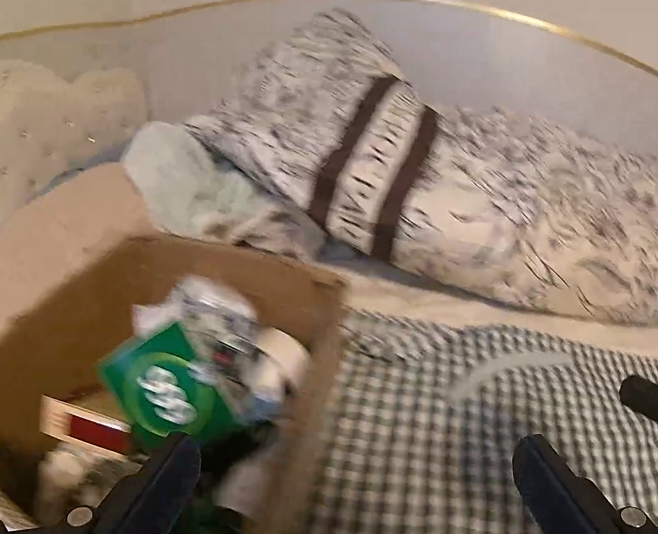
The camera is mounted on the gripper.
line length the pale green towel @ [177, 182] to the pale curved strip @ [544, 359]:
59.0 centimetres
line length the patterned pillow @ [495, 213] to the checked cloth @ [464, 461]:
33.2 centimetres
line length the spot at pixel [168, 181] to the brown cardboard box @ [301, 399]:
48.2 centimetres
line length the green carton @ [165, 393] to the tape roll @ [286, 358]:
11.1 centimetres
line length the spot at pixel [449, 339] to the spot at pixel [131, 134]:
138.8 centimetres
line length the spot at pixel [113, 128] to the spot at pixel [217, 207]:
97.5 centimetres
